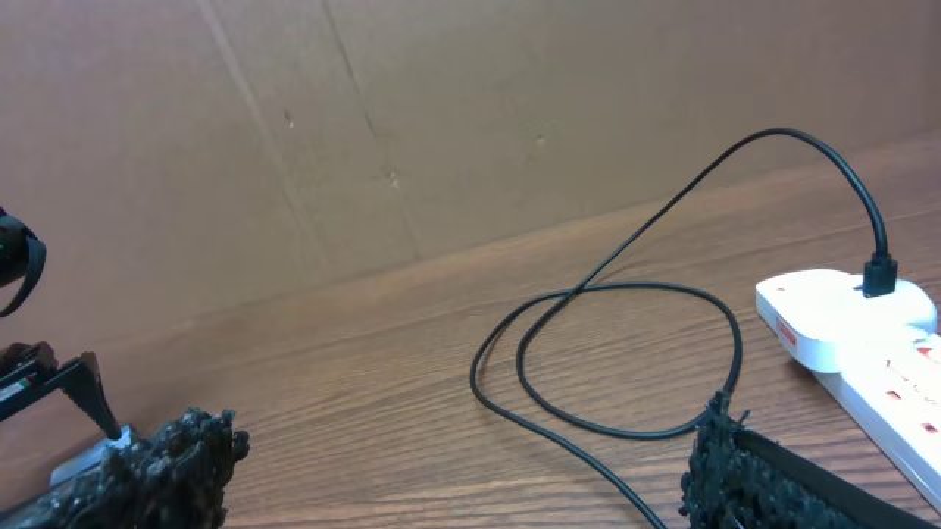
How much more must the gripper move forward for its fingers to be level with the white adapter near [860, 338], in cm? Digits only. 14.9
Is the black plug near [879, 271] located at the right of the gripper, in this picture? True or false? true
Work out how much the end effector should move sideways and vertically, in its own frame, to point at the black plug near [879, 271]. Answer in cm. 22.5 right / 4.0 down
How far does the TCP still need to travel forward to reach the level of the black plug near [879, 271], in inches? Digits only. 6.4
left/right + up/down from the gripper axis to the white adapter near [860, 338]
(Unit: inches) 8.5 right / 2.9 down
